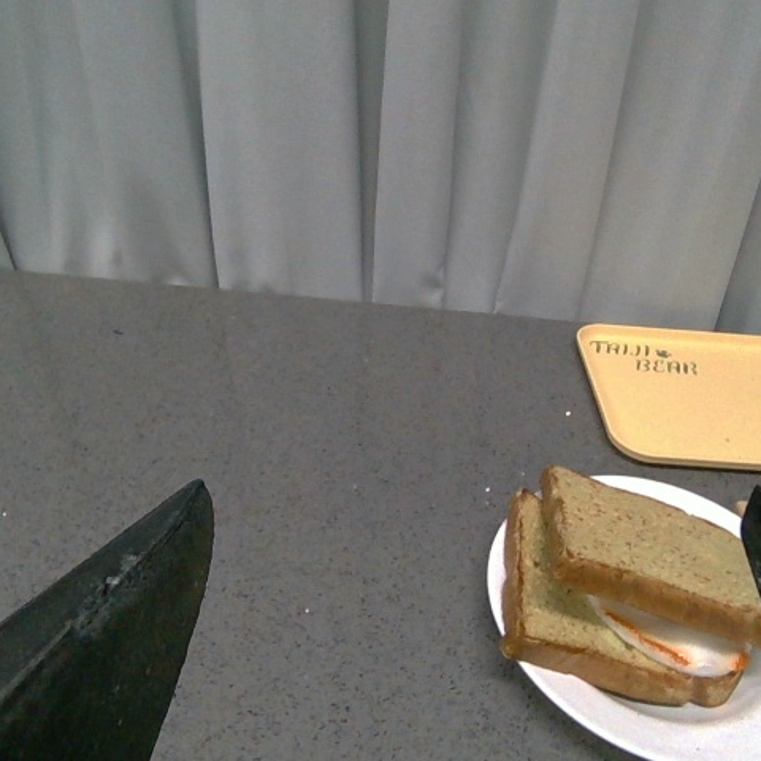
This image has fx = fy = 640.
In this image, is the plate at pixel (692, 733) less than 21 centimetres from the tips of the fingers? no
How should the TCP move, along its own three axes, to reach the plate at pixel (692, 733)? right by 13.0 centimetres, down by 24.2 centimetres, forward by 10.8 centimetres
